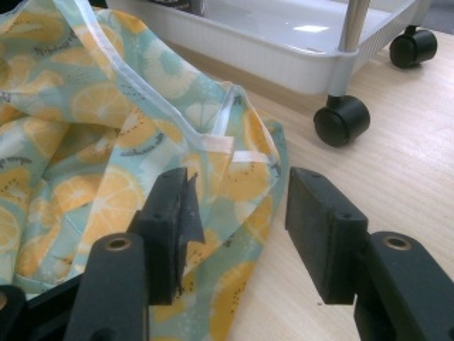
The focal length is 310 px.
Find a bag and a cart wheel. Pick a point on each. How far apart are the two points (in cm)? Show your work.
Bag: pixel (67, 110), depth ≈ 22.8 cm
Cart wheel: pixel (342, 118), depth ≈ 23.2 cm
Offset across the image ≈ 20.6 cm
Depth offset = 23.2 - 22.8 = 0.4 cm
Distance = √(offset across the image² + depth offset²) = √(20.6² + 0.4²) = 20.6 cm
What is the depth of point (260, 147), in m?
0.17
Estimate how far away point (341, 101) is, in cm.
23.8
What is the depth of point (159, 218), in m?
0.07
